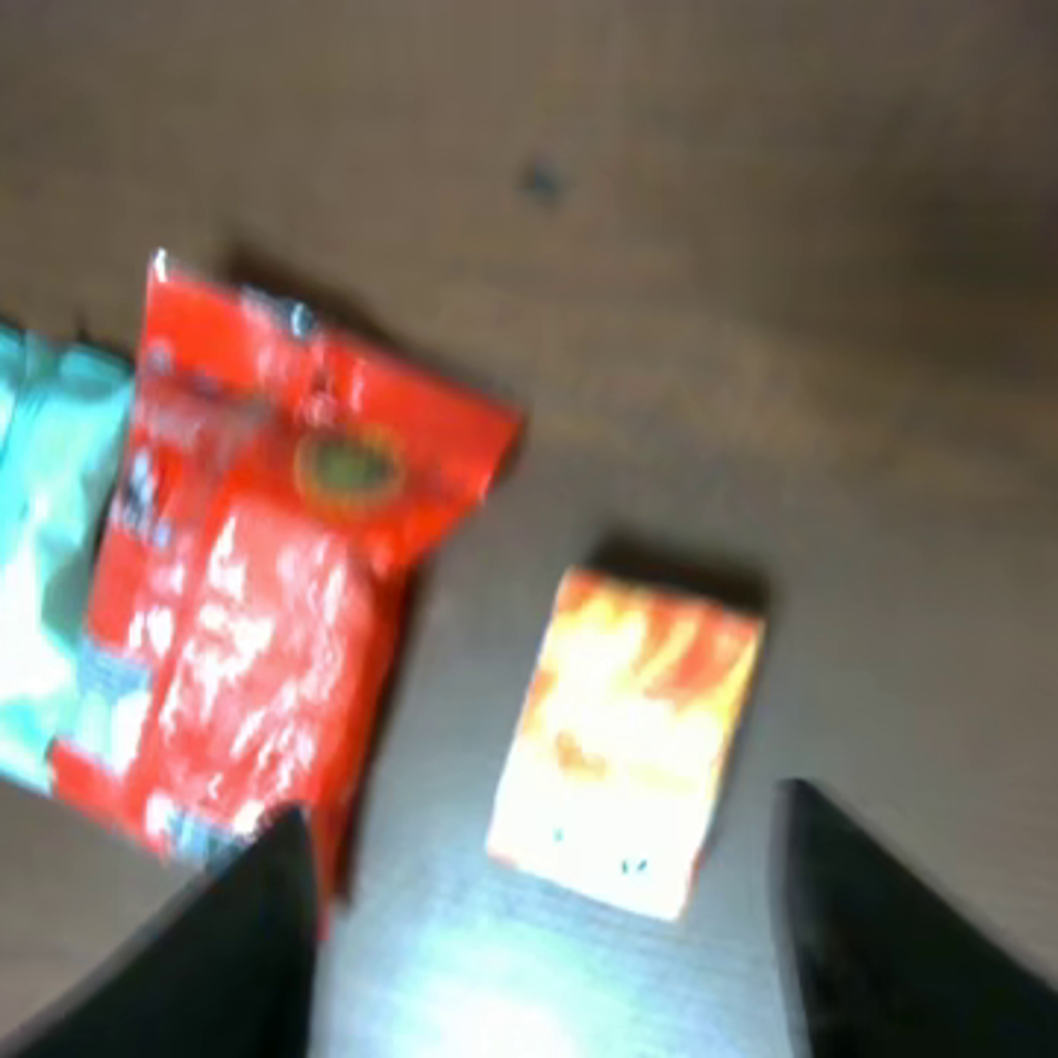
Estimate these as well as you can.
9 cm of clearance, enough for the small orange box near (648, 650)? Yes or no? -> Yes
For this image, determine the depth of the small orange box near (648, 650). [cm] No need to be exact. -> 23 cm.
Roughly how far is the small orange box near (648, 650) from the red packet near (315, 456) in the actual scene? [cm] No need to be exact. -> Close to 10 cm.
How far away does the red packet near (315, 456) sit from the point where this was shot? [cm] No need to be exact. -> Looks like 26 cm.
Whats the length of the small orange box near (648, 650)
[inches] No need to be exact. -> I'd say 3 in.
